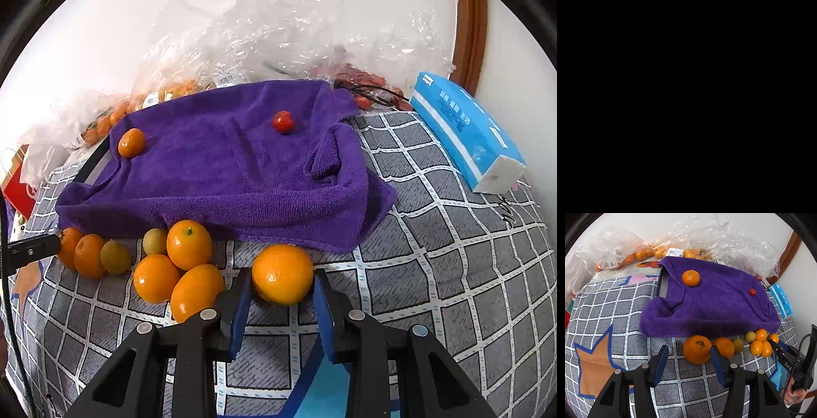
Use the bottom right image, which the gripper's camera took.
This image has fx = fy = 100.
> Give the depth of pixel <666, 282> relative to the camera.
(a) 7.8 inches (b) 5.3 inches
(a) 7.8 inches
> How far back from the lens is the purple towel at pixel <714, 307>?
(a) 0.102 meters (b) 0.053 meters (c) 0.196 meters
(c) 0.196 meters
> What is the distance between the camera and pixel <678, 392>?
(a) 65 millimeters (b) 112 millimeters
(b) 112 millimeters
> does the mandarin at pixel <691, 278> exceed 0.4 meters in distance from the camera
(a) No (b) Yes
(a) No
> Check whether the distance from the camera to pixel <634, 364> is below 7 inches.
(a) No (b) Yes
(b) Yes
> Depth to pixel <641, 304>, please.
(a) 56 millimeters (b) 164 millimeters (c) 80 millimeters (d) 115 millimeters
(b) 164 millimeters
